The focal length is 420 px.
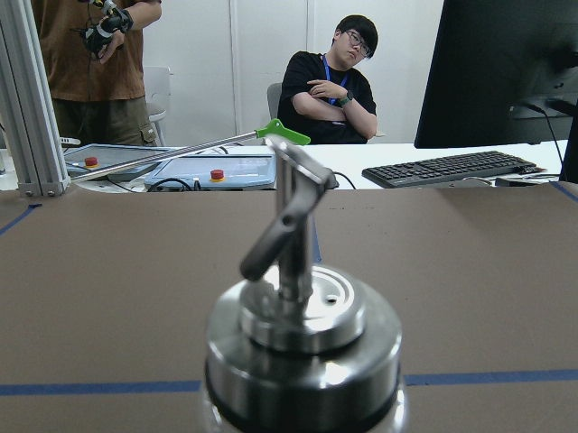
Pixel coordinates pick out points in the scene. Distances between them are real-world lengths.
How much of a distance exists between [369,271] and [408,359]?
0.427 feet

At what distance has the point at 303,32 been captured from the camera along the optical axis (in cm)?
234.4

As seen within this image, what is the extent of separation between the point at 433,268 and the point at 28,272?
1.420 ft

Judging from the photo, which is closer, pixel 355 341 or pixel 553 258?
pixel 355 341

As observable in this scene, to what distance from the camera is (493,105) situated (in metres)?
0.758

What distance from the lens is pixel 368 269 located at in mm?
448

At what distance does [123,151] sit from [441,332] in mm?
1047

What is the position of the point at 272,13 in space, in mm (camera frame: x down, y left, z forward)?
(-1109, 98, 2299)

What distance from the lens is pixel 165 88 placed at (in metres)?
2.268

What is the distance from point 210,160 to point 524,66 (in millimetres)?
726

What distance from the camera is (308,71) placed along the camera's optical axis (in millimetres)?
1984

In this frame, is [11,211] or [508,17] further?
[508,17]

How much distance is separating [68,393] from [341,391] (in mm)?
279

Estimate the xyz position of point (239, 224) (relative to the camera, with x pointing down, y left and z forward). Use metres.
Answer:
(0.012, 0.067, 0.555)

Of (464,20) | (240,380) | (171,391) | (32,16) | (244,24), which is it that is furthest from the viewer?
(244,24)

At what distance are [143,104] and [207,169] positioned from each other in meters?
0.824

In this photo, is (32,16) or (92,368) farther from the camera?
(32,16)

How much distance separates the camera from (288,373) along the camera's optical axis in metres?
0.092

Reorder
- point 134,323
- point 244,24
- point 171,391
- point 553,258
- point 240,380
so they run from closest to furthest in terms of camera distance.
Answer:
point 240,380
point 171,391
point 134,323
point 553,258
point 244,24

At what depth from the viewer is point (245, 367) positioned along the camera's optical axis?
9.4 centimetres

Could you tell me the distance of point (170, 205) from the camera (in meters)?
0.615

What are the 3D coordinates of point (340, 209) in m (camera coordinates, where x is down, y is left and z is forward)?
(-0.008, -0.073, 0.599)

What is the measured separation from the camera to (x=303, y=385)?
0.295 feet
